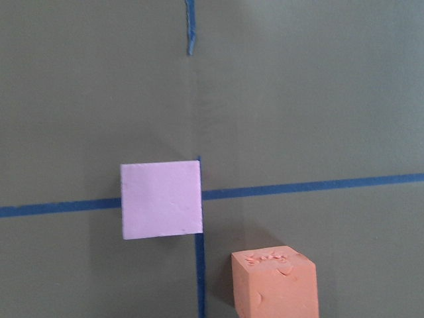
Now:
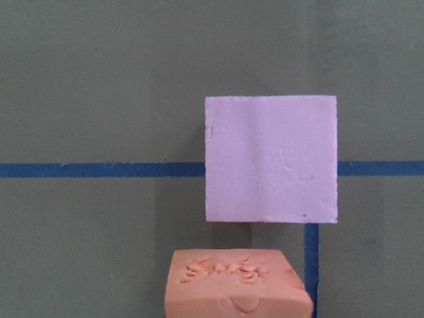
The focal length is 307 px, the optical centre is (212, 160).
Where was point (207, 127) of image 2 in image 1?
[122, 183]
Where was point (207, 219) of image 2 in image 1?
[124, 238]
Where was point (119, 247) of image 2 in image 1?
[64, 262]
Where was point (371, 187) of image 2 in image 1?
[235, 205]
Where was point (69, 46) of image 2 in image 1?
[18, 118]
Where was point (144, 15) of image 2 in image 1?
[75, 96]
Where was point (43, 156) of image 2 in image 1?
[0, 201]
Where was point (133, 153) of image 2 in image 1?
[72, 194]
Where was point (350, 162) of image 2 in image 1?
[221, 190]
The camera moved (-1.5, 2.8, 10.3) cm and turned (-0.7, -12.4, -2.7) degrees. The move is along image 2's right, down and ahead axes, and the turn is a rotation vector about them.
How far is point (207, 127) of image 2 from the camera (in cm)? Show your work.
Match in image 1: (122, 183)
Lens distortion: small
Corrected for the turn = (122, 183) rotated by (0.7, 12.4, 2.7) degrees = (190, 176)
Parallax in y = 176 - 127 = 49 px
Pixels from centre = 176 - 160 = 16 px
Depth = (focal length * move down - pixels from centre * move ahead) / parallax = (307 * 2.8 - 16 * 10.3) / 49 = (859.6 - 164.8) / 49 = 694.8 / 49 = 14.2 cm
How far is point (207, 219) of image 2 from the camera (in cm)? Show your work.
Match in image 1: (124, 238)
Lens distortion: small
Corrected for the turn = (124, 238) rotated by (0.7, 12.4, 2.7) degrees = (190, 229)
Parallax in x = 190 - 207 = -17 px
Pixels from centre = 190 - 212 = -22 px
Depth = (focal length * move right - pixels from centre * move ahead) / parallax = (307 * (-1.5) - (-22) * 10.3) / (-17) = (-460.5 - (-226.6)) / (-17) = -233.9 / (-17) = 13.8 cm
